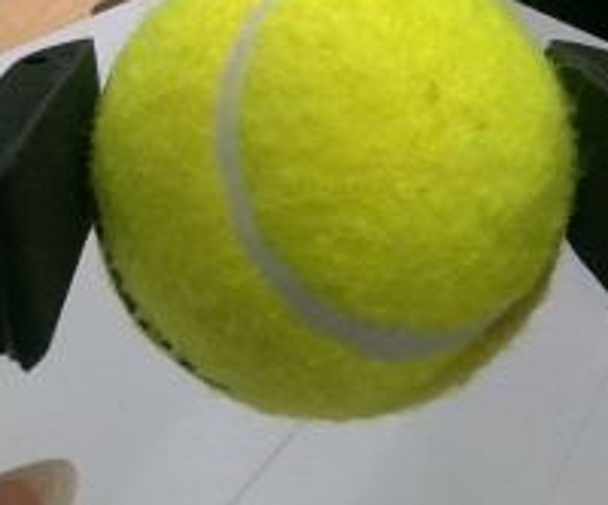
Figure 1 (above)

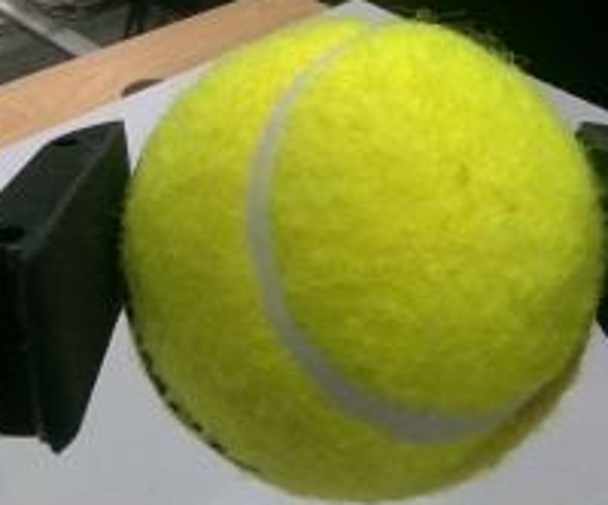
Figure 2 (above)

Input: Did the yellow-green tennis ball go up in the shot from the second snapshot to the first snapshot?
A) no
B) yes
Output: B) yes
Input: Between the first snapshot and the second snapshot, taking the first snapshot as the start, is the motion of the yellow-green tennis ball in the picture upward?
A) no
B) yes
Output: A) no
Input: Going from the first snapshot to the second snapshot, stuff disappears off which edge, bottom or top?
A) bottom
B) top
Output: A) bottom
